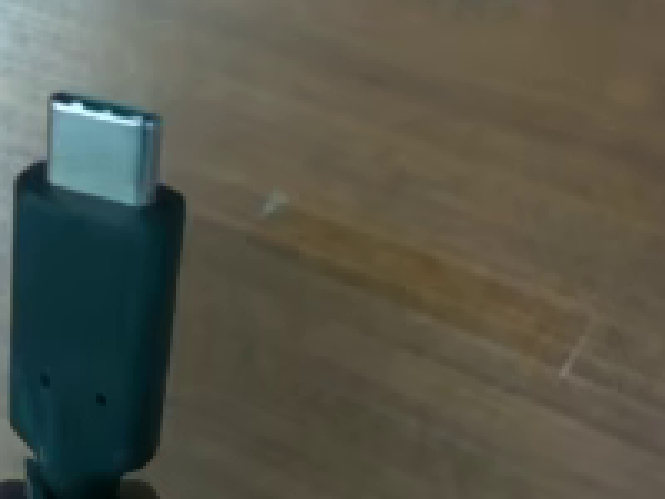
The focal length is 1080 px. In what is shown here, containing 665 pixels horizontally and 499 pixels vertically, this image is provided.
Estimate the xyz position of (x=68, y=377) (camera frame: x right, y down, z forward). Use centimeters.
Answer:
(-2.1, 1.0, 8.6)

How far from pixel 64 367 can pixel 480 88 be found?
0.796 ft

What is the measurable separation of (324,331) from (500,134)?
0.072 metres

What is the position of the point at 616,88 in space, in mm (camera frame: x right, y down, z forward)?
(74, -44, 311)

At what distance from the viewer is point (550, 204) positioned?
1.018 ft

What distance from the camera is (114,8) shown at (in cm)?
32.2

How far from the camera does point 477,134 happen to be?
0.313 metres

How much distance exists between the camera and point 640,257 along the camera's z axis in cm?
30.8

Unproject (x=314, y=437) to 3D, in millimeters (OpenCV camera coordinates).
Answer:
(-7, 51, 311)

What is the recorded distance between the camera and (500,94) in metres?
0.313

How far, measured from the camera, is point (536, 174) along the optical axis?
31.1 centimetres

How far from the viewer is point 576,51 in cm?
31.2

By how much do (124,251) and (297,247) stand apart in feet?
0.759

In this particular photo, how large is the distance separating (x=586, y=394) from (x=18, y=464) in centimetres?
15.8

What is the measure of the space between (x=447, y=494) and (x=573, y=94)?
0.368 feet

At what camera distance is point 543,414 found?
307mm

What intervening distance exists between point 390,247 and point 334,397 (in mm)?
44

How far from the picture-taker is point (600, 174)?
31.0 centimetres
